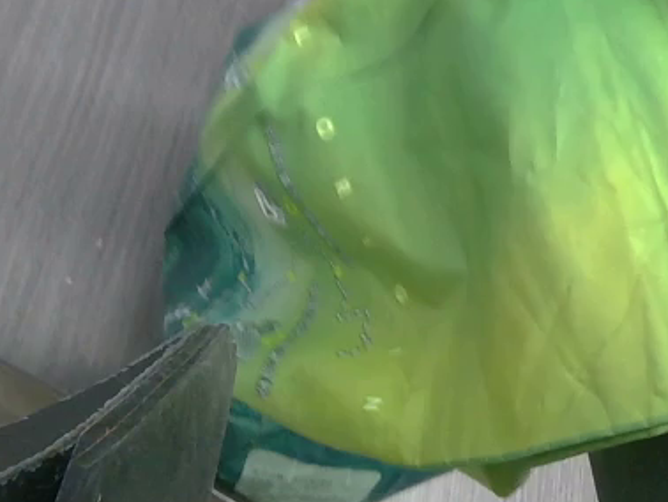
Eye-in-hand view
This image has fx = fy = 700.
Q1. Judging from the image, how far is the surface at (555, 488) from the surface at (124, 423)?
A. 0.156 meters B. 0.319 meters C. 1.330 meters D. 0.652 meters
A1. B

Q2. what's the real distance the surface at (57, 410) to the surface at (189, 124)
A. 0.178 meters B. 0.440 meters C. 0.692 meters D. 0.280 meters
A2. D

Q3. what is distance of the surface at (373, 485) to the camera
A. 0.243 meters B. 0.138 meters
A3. A

